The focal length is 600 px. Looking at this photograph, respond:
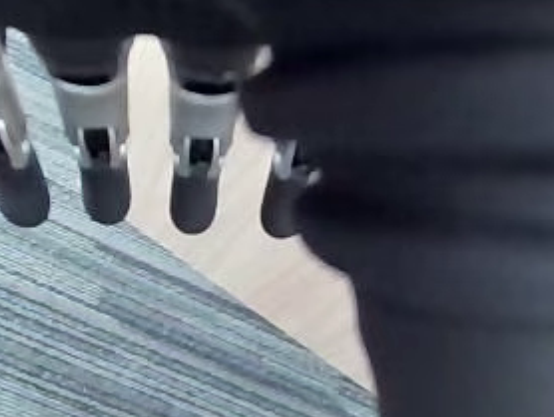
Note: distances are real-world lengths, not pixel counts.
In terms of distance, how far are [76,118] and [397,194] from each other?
0.110 meters

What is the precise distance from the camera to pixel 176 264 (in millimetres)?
544

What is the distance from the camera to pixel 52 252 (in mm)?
499

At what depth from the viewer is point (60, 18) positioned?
75mm

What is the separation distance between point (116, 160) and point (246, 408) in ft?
1.277

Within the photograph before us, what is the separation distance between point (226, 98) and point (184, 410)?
0.413 m

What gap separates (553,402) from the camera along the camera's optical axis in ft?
0.145

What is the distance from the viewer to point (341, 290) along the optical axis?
1.402 ft

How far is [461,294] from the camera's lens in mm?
46

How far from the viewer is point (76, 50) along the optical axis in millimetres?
109

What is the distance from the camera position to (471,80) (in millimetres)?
45

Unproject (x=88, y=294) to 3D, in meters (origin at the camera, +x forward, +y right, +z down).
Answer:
(0.494, -0.160, 0.070)

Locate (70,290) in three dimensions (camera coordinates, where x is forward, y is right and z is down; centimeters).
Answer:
(48.9, -17.4, 6.6)

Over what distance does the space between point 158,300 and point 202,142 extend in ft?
1.325

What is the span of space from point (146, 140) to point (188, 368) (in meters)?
0.203

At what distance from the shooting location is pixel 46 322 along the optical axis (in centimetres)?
46.6

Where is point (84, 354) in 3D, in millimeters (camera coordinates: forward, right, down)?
(466, -157, 116)
